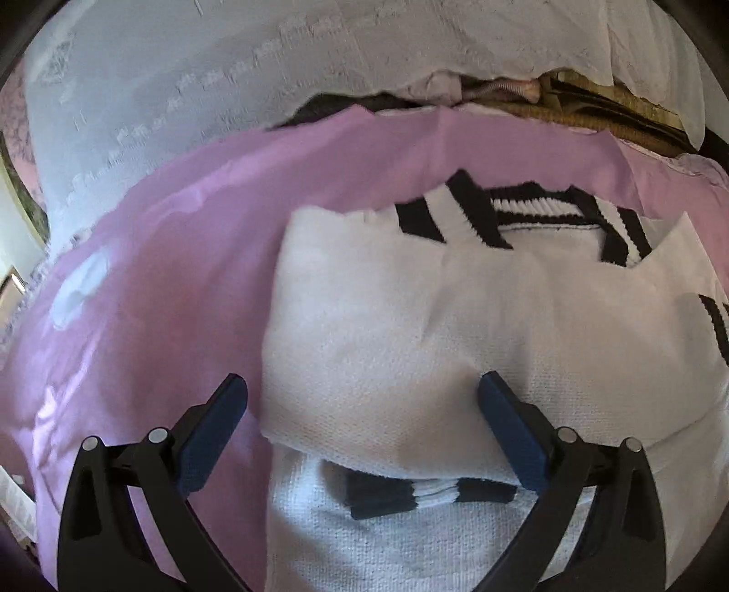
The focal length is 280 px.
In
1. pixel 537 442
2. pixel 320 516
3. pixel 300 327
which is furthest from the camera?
pixel 300 327

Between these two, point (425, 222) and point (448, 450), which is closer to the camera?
point (448, 450)

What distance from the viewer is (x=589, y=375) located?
8.5cm

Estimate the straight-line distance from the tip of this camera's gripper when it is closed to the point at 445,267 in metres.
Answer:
0.073

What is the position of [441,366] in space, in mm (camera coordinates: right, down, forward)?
(34, 28, 112)

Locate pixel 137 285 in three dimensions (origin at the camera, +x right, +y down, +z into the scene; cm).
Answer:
(-19.8, -1.2, 18.8)

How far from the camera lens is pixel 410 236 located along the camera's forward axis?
17.4 centimetres

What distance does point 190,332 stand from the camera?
0.515ft

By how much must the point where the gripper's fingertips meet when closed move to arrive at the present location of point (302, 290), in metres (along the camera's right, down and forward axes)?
(-0.031, -0.039, 0.013)

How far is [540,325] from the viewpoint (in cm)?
10.4

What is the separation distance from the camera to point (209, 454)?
7.0cm

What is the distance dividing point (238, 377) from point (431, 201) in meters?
0.173

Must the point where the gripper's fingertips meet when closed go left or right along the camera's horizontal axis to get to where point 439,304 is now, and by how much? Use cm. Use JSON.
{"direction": "right", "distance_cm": 3.8}

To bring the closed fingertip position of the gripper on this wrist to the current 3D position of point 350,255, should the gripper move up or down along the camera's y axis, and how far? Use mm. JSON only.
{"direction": "up", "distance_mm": 60}

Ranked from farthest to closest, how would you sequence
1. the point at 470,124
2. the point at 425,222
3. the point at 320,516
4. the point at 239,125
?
the point at 239,125 → the point at 470,124 → the point at 425,222 → the point at 320,516

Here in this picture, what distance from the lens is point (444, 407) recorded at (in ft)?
0.328

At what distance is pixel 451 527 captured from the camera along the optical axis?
7.2 cm

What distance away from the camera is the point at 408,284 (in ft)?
0.471

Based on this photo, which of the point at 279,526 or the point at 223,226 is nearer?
the point at 279,526

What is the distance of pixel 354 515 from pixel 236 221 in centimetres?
24.2

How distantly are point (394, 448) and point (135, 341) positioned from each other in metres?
0.186

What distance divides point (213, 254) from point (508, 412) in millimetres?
224

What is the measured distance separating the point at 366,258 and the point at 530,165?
204 mm

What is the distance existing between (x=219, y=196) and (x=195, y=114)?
341mm

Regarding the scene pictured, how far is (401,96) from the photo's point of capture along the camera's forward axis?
387mm

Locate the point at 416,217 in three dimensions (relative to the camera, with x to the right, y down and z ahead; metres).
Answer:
(0.039, -0.057, 0.189)

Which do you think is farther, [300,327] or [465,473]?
[300,327]
